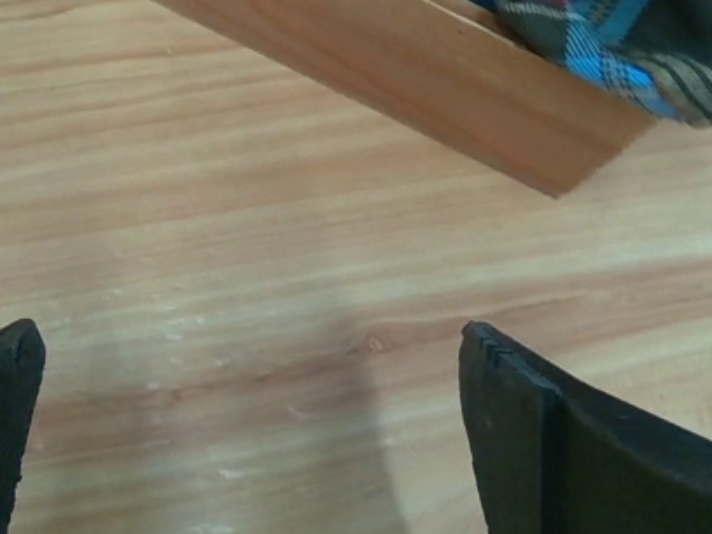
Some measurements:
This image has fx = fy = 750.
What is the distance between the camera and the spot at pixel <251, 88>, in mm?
220 millimeters
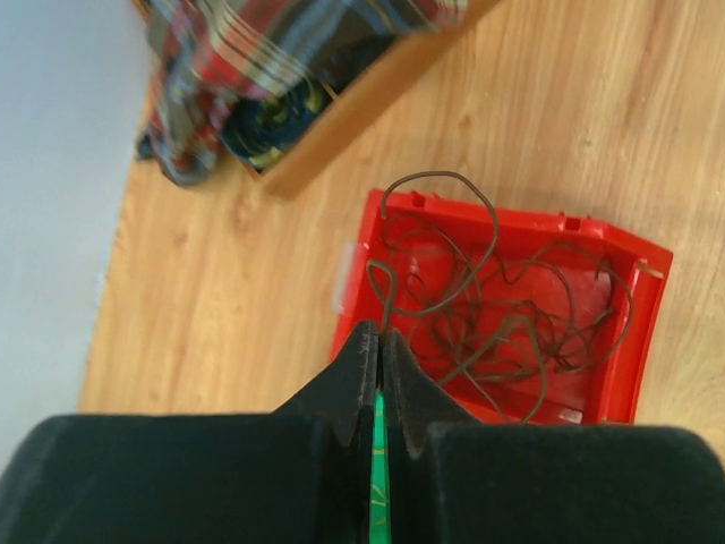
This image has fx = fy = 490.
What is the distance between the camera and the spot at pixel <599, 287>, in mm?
316 millimeters
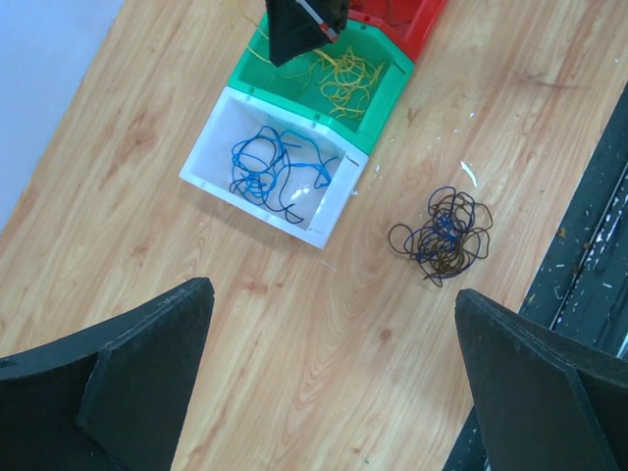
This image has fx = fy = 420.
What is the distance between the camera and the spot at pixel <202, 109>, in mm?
601 millimeters
